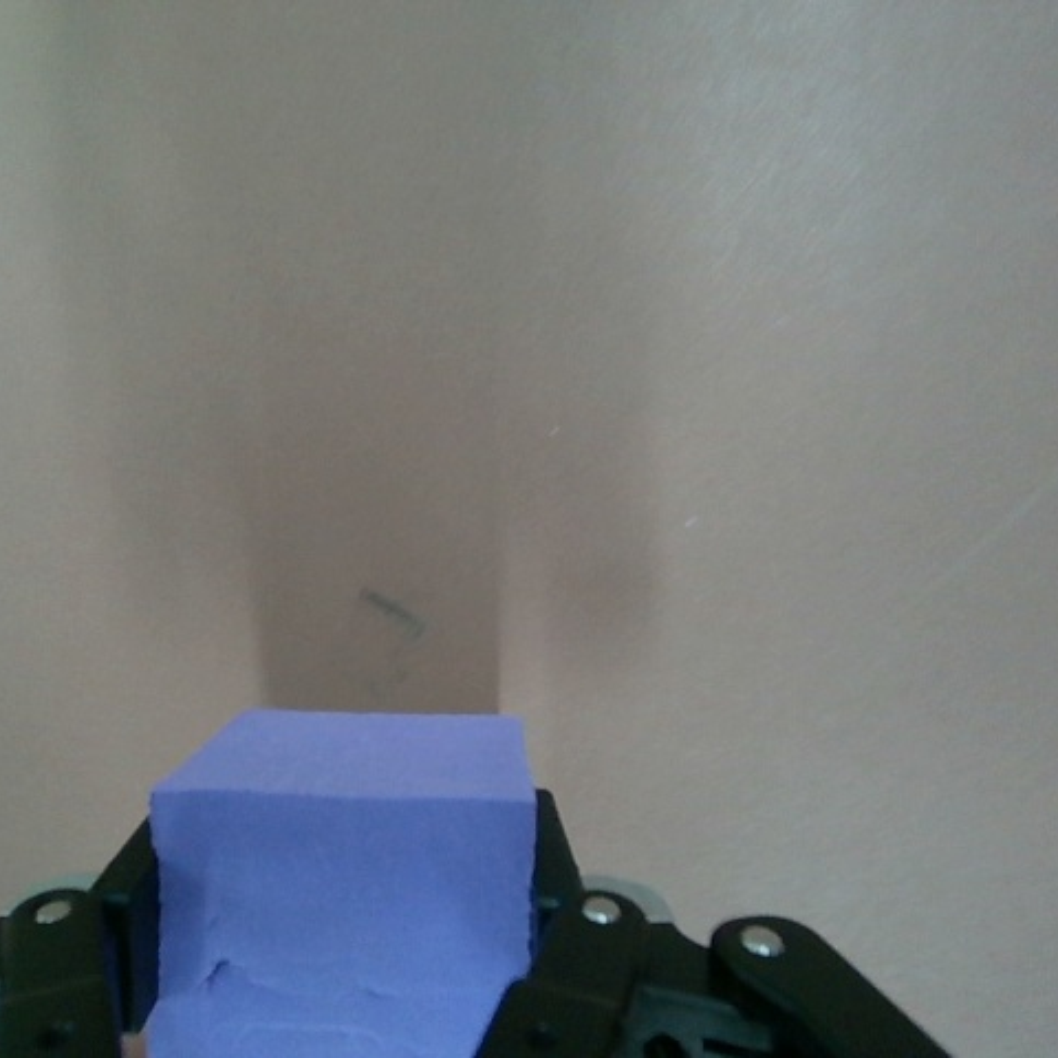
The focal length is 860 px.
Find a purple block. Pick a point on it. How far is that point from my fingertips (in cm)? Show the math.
Where the fingertips would meet: pixel (356, 861), depth ≈ 16.4 cm
Purple block: pixel (347, 854), depth ≈ 12.7 cm
Forward = object depth - fingertip depth = 12.7 - 16.4 = -3.7 cm
Right of the fingertips ≈ 0.1 cm
Down from the fingertips ≈ -1.5 cm
Total distance = √(forward² + right² + down²) = √((-3.7)² + 0.1² + (-1.5)²) = 4.0 cm
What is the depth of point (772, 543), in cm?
20.9
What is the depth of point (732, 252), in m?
0.212
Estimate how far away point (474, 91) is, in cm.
22.8
